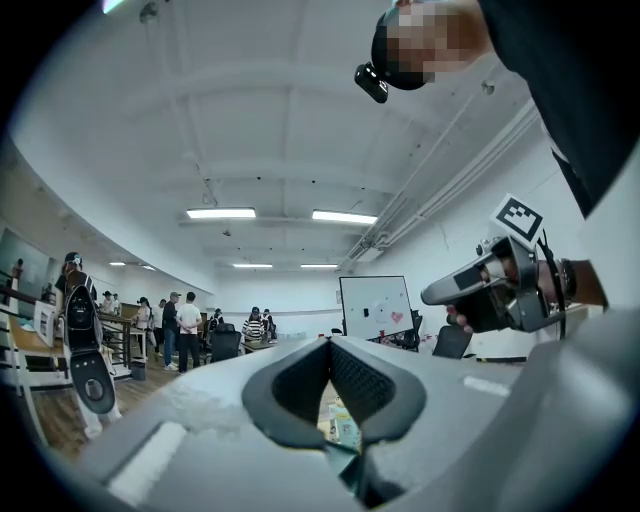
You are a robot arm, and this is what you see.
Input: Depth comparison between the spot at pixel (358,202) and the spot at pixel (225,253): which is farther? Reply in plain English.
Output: Measured from the camera, the farther of the spot at pixel (358,202) and the spot at pixel (225,253) is the spot at pixel (225,253).
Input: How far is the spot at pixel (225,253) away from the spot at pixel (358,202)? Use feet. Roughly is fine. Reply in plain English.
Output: The 3D distance between the spot at pixel (225,253) and the spot at pixel (358,202) comes to 14 ft.
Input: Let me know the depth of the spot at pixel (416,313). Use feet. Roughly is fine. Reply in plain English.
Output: The estimated depth of the spot at pixel (416,313) from the camera is 9 ft.
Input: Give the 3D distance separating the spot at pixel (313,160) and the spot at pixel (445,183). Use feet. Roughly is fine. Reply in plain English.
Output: A string stretched from the spot at pixel (313,160) to the spot at pixel (445,183) would measure 8 ft.
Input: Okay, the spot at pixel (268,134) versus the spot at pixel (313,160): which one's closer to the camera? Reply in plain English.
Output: Comparing the spot at pixel (268,134) and the spot at pixel (313,160), the smaller distance from the camera belongs to the spot at pixel (268,134).
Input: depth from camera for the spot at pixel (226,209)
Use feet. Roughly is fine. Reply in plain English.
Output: The distance from the camera to the spot at pixel (226,209) is 7 ft.
